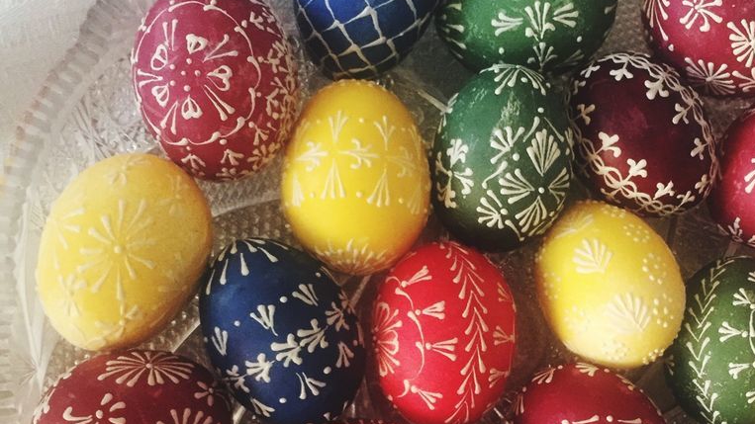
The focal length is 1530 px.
Prompt: Estimate the distance from the camera to the yellow egg at 123,249.
[A] 224.0 centimetres
[B] 39.9 centimetres
[C] 126.0 centimetres
[D] 70.9 centimetres
Response: [B] 39.9 centimetres

Prompt: Judge whether point 433,310 lies more than 20 centimetres away from the camera.
[A] No
[B] Yes
Response: [B] Yes

Prompt: In this image, which is closer: point 25,22 or point 310,289?
[A] point 25,22
[B] point 310,289
Response: [B] point 310,289

